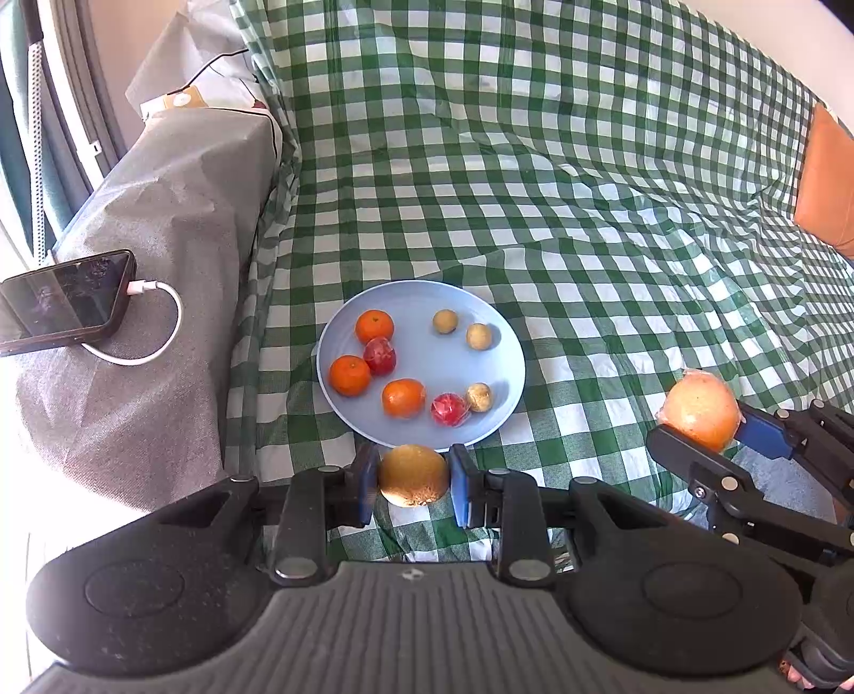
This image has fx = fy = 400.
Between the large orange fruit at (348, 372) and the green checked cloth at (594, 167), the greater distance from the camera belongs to the green checked cloth.
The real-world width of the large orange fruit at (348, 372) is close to 3.7 centimeters.
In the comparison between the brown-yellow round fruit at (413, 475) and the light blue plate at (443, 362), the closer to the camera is the brown-yellow round fruit.
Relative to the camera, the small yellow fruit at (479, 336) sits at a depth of 39.6 centimeters.
